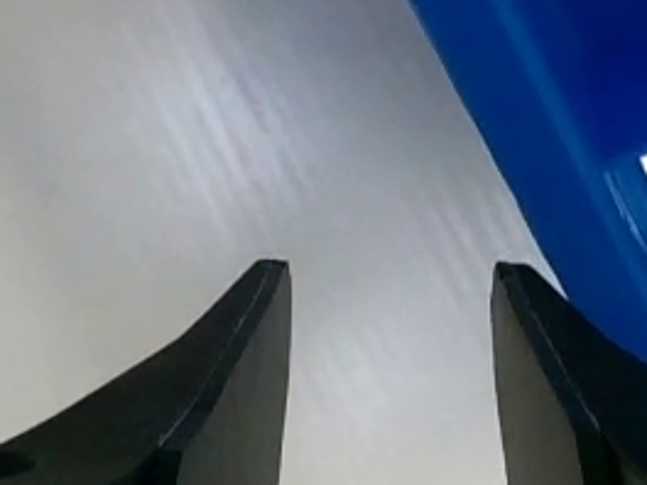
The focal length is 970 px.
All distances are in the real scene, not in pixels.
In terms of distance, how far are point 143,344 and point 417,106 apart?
9.3 cm

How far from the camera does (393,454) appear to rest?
0.804 feet

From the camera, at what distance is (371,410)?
0.24 meters

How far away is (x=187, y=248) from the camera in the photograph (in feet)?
0.76

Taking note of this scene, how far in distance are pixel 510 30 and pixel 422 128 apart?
8.4cm

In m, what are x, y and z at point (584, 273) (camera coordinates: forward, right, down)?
(0.135, 0.037, 0.004)

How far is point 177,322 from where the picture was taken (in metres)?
0.24

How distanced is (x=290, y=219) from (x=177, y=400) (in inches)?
5.10

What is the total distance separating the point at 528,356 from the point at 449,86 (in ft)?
0.34

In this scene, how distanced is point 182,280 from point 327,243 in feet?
0.12

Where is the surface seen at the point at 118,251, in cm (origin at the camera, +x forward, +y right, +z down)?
(23.5, -4.8, 0.2)

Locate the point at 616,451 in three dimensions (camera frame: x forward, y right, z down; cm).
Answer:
(7.6, 2.3, 1.6)

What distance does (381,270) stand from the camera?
223mm

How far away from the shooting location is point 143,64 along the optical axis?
0.697 ft

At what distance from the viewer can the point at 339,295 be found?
228 millimetres

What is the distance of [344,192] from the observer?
21.6cm

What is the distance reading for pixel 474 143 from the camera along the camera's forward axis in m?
0.20

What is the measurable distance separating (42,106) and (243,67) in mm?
49
